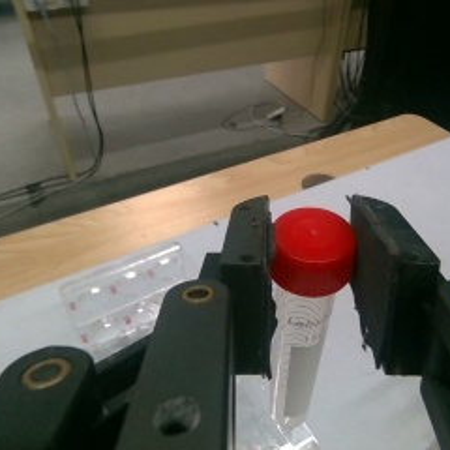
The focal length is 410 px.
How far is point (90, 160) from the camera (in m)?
1.65
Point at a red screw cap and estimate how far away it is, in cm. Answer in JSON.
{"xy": [315, 239], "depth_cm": 9.0}
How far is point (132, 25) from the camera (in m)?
1.30
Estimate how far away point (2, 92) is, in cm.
211.0
